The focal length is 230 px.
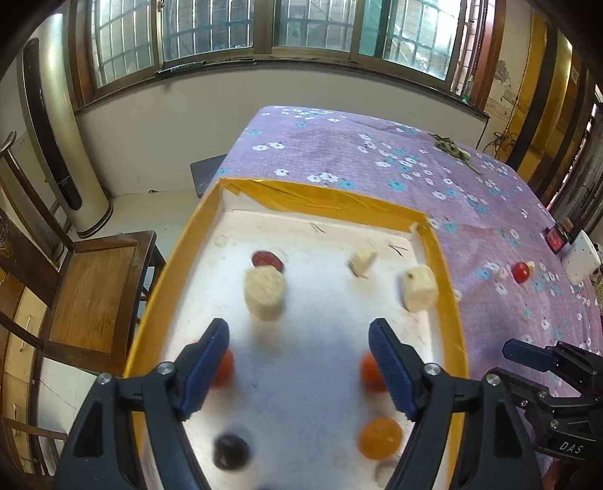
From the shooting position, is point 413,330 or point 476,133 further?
point 476,133

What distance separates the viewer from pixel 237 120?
108.3 centimetres

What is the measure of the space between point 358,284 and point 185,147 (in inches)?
56.13

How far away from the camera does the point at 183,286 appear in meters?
0.175

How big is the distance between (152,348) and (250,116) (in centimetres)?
126.8

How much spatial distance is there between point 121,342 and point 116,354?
0.115 feet

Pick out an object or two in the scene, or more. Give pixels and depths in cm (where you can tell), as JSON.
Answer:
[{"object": "red date", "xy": [264, 258], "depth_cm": 19.7}, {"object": "yellow-rimmed white tray", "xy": [446, 288], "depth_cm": 17.4}, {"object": "red cherry tomato", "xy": [521, 272]}, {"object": "wooden chair", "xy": [91, 298]}]

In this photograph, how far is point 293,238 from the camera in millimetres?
232

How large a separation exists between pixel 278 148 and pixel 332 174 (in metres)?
0.110

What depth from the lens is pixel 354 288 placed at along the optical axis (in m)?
0.205

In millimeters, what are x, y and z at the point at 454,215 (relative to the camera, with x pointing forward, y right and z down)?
(295, 243, -68)

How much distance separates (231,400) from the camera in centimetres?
13.7

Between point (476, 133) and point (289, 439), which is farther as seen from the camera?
point (476, 133)

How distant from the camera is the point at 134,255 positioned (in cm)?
53.9

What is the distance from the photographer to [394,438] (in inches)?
4.18

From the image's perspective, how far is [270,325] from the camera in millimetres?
176

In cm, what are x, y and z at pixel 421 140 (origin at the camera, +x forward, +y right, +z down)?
(47.4, 31.6, -30.4)
